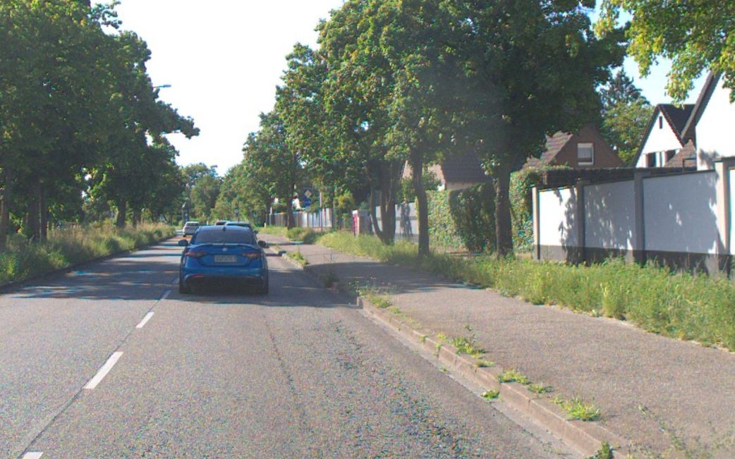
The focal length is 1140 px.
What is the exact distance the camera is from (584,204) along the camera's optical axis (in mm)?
29312

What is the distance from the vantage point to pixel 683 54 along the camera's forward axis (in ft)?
37.7

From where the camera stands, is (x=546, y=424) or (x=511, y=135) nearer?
(x=546, y=424)

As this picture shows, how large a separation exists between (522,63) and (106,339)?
44.5 feet

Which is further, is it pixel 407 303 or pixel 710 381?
pixel 407 303

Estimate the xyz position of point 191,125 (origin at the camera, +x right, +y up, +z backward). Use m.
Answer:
(-12.11, 6.81, -77.63)

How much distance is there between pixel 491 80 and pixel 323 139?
20.2m

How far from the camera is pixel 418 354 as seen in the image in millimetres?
14111

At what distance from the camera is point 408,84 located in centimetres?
2596

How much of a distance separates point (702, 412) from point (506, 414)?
1.71 meters

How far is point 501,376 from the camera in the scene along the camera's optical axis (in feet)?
36.3

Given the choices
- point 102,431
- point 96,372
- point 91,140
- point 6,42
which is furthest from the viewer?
point 91,140

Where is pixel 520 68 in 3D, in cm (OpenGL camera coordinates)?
(334, 339, -2553)

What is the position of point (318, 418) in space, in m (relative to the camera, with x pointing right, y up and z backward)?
(-0.40, -1.46, -9.27)

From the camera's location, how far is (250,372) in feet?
39.4

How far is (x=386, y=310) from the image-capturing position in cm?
1923

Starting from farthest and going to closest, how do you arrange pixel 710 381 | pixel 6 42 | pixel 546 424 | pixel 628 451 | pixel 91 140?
pixel 91 140
pixel 6 42
pixel 710 381
pixel 546 424
pixel 628 451

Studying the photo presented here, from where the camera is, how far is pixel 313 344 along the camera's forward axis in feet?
49.6

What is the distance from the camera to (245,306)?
21.3m

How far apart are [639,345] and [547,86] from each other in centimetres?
1220

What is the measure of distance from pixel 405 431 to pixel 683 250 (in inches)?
617

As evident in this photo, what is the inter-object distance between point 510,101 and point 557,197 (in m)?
5.85
